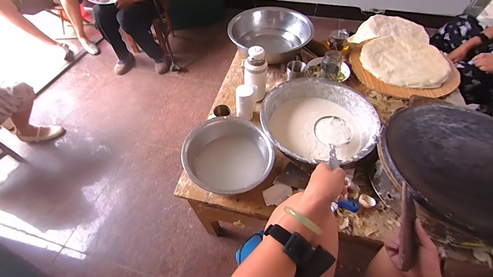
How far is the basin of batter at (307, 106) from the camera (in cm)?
76.4
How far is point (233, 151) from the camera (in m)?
0.63
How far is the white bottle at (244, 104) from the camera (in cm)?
82.6
